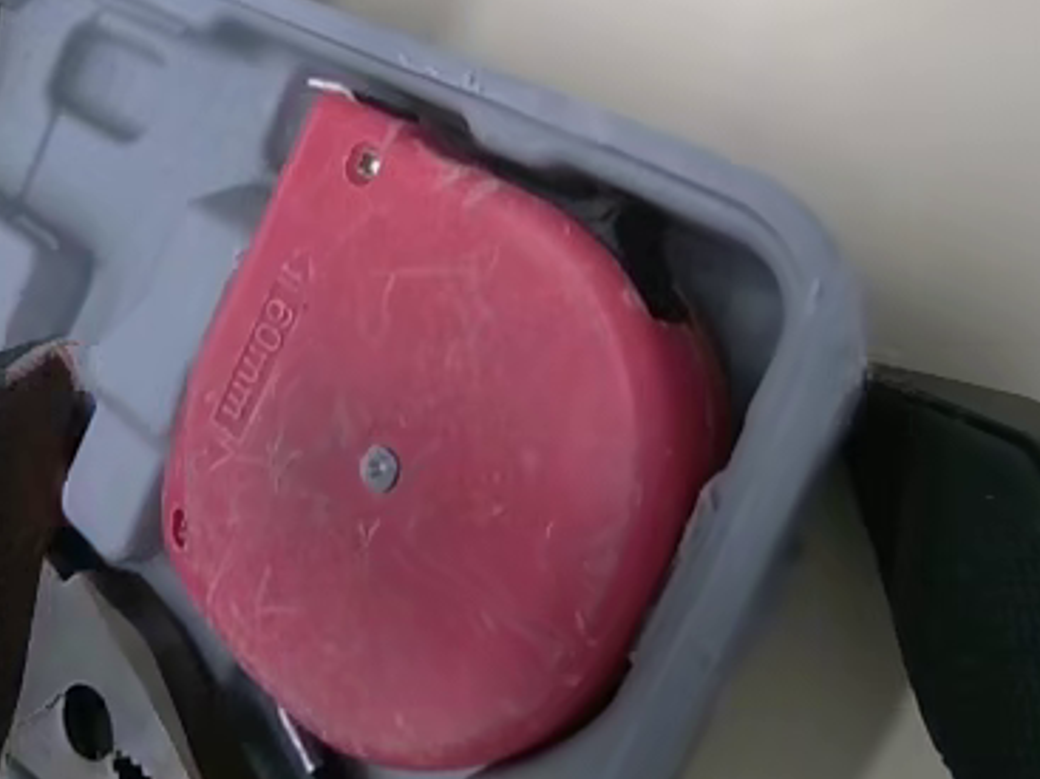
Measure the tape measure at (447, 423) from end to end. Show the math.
Actual span ≈ 5.5 cm
Endpoints: (302, 723), (554, 206)
Span in the image = √((554 − 302)² + (723 − 206)²) = 575 px
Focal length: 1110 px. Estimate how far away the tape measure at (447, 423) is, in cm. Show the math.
Depth = focal length × actual span ÷ span in the image = 1110 × 5.5 ÷ 575 = 10.6 cm
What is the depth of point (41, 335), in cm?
15.5
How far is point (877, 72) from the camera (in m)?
0.099
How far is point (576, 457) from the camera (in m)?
0.093
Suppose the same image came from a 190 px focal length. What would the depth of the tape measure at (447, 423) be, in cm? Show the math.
Depth = focal length × actual span ÷ span in the image = 190 × 5.5 ÷ 575 = 1.8 cm
